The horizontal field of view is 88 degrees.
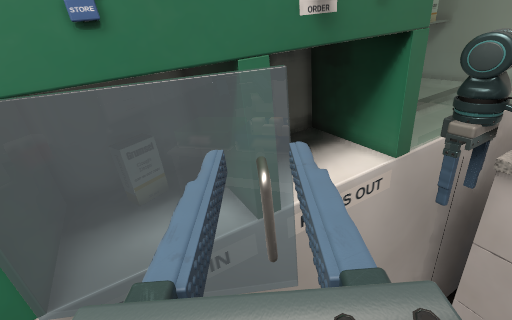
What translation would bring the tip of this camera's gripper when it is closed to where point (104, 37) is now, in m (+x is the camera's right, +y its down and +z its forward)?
(-0.160, -0.127, 0.112)

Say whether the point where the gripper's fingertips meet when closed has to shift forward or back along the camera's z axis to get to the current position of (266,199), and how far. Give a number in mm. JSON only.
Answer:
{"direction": "forward", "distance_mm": 65}

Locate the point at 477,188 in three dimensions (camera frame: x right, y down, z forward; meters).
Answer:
(0.773, 0.099, 0.933)

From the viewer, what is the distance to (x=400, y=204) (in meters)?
0.71

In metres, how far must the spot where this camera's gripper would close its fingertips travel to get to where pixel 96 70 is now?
0.23

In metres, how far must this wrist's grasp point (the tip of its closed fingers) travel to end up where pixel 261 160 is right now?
0.08

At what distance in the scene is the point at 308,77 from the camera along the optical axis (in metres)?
0.79

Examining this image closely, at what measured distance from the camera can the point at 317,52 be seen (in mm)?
742

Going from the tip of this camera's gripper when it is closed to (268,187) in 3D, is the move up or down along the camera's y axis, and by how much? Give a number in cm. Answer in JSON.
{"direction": "down", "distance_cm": 2.5}

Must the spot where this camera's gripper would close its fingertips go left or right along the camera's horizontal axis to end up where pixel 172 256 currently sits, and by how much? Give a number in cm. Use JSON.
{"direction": "left", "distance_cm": 2.8}

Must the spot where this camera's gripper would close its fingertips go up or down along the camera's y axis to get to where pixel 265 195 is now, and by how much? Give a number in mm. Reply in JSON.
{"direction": "down", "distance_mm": 32}

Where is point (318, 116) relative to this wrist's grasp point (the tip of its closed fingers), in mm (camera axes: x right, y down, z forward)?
(191, -132, 652)

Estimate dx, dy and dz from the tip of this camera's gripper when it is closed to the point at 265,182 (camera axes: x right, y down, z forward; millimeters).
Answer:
(7, 20, 61)

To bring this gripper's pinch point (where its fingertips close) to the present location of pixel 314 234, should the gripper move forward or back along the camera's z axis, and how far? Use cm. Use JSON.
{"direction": "back", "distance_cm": 7.4}

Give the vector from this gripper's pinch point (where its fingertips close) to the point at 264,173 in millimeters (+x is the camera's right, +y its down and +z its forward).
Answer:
(6, 13, 64)

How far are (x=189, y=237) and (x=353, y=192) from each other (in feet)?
1.80

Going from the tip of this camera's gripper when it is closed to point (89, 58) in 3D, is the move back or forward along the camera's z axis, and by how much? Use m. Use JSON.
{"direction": "forward", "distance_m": 0.112}

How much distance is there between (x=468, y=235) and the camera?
3.471 ft

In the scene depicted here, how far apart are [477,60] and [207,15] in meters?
0.38

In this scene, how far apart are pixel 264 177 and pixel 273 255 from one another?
0.09 m
